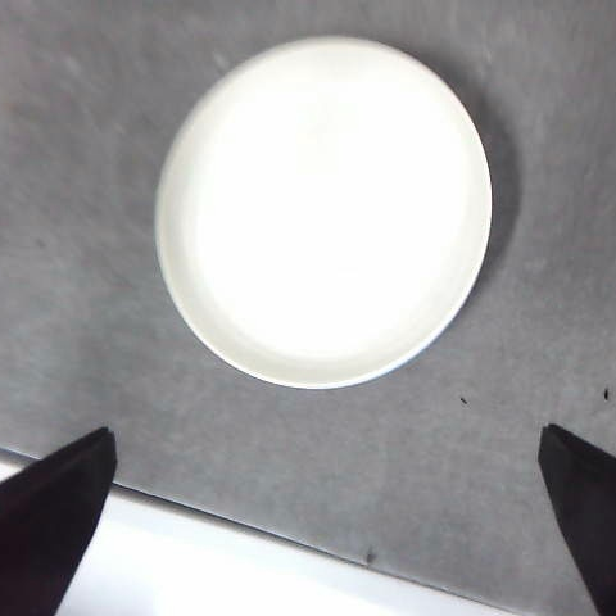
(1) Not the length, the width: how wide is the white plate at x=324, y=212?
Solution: around 21.4 cm
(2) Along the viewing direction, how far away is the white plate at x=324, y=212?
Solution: around 36.3 cm
